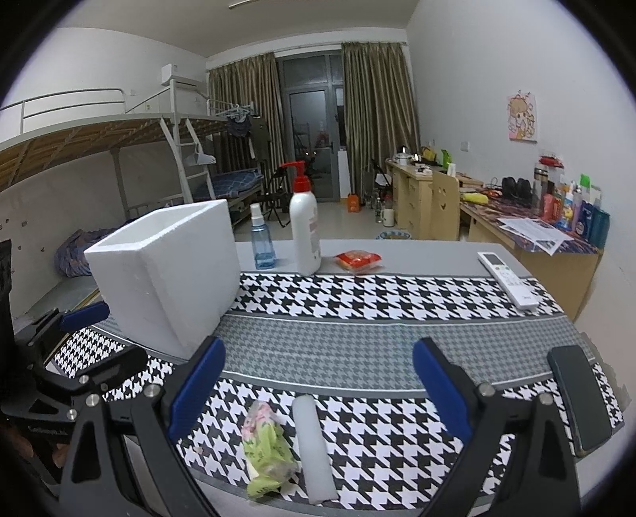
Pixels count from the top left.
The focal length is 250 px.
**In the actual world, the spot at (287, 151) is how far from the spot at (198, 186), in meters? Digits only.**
1.541

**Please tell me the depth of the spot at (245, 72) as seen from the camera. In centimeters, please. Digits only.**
287.7

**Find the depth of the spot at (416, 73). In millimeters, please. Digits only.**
2458

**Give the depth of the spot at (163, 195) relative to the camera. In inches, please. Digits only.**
102.9

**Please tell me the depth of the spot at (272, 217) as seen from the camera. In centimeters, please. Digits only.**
348.3

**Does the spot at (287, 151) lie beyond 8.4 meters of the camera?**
No

